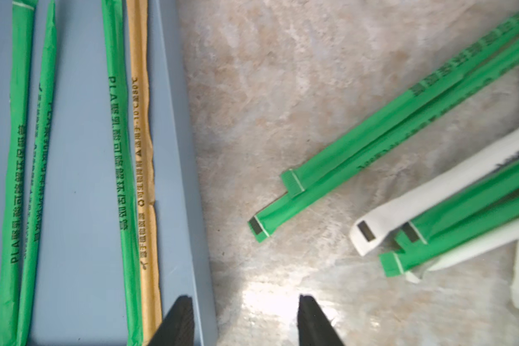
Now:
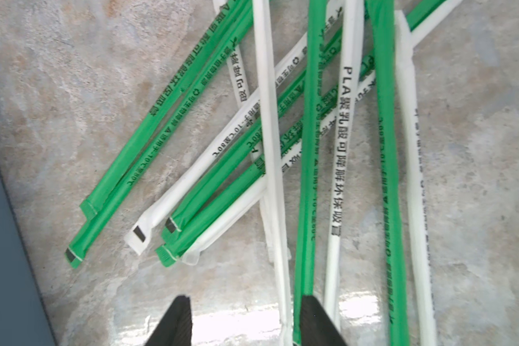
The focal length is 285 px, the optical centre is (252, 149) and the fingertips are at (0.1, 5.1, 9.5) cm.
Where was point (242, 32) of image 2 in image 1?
out of view
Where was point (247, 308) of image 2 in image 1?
out of view
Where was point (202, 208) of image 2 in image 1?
[459, 224]
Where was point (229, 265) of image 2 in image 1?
[453, 294]
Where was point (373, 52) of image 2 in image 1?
out of view
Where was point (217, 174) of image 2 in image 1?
[490, 189]
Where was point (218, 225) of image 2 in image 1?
[472, 249]
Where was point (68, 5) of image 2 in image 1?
out of view
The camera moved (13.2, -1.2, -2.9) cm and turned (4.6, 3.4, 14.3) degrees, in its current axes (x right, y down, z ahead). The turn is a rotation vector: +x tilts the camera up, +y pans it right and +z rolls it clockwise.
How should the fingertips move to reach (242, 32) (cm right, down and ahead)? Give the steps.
In image 1: out of view, so can't triangulate
Estimated depth ≈ 17.4 cm
Right of the camera ≈ -0.6 cm
Down from the camera ≈ -6.7 cm
From the fingertips = (right, down, depth) - fingertips = (-0.6, -6.7, 17.4) - (0.1, 5.1, 9.5) = (-0.7, -11.8, 7.9) cm
If I closed now, would that point be between the fingertips? no
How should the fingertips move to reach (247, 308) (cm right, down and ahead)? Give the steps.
In image 1: out of view, so can't triangulate
Estimated depth ≈ 18.4 cm
Right of the camera ≈ -0.3 cm
Down from the camera ≈ 9.6 cm
From the fingertips = (right, down, depth) - fingertips = (-0.3, 9.6, 18.4) - (0.1, 5.1, 9.5) = (-0.4, 4.5, 8.9) cm
If I closed now, would that point be between the fingertips? no
